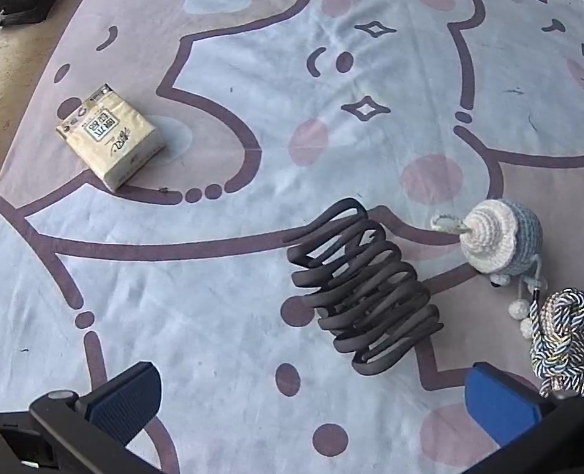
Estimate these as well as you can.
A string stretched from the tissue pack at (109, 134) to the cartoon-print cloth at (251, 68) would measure 130 mm.
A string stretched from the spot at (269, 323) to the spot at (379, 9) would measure 314 mm.
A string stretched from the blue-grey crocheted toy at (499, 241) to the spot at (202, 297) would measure 189 mm.
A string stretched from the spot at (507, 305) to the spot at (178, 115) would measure 283 mm.
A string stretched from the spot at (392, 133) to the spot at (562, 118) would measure 174 mm.
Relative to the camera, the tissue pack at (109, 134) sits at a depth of 313 mm.
